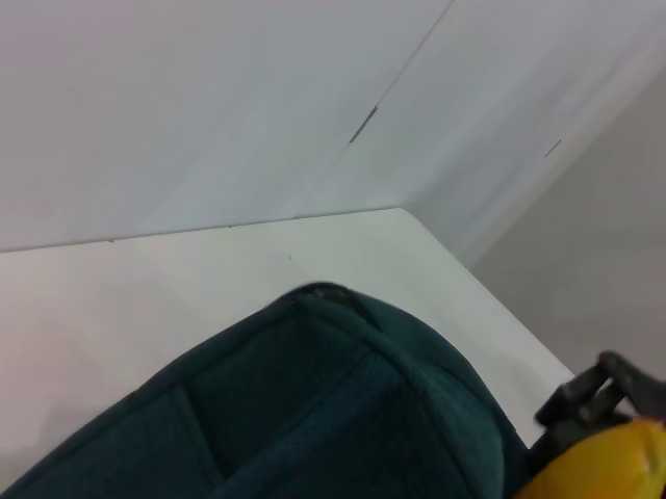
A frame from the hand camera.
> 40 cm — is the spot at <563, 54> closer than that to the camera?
Nope
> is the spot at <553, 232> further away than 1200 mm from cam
Yep
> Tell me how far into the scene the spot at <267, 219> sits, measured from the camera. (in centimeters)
~63.5 cm
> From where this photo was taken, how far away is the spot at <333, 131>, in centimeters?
~56.6 cm
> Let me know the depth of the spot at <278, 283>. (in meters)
~0.575 m
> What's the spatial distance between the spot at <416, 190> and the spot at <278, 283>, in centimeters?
~35.5 cm
